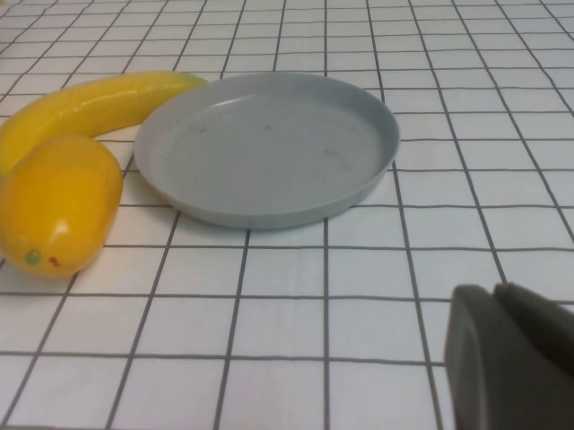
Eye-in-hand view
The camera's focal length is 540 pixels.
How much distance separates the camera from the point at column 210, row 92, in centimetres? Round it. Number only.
45
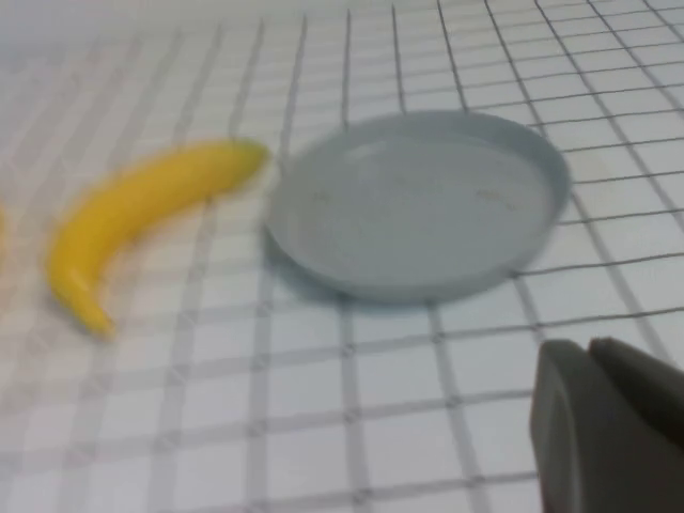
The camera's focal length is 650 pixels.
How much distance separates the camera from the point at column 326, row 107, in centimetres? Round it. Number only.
57
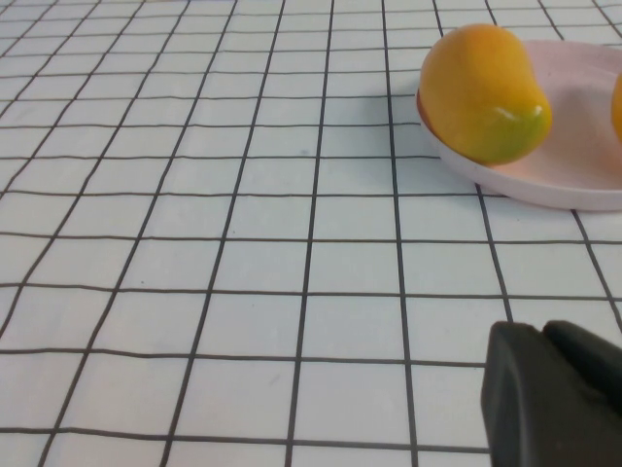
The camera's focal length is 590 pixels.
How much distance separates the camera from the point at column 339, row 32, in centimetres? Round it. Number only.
53
